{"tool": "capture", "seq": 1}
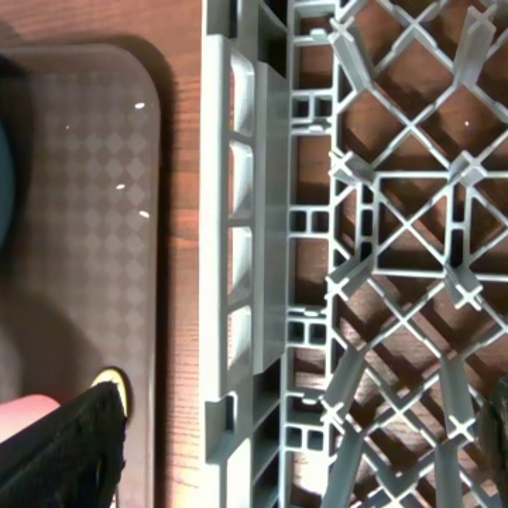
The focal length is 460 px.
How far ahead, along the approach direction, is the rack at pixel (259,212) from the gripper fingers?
15.0 centimetres

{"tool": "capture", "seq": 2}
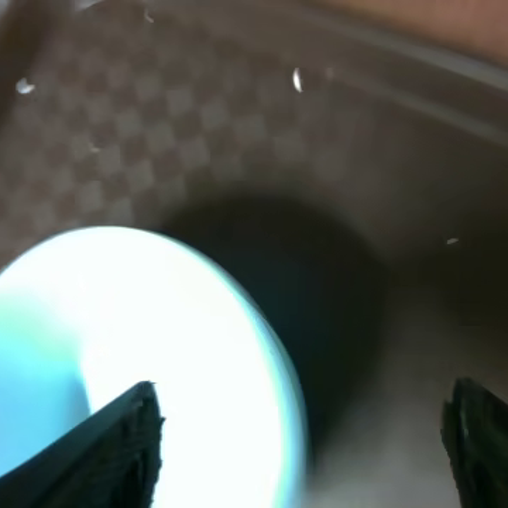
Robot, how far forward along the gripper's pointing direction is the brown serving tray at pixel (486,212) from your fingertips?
6.8 centimetres

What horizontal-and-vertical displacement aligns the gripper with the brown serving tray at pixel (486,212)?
6.1 centimetres to the right, then 2.2 centimetres up

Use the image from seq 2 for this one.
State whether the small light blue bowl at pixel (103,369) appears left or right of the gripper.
left

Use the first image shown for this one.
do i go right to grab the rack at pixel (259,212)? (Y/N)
N

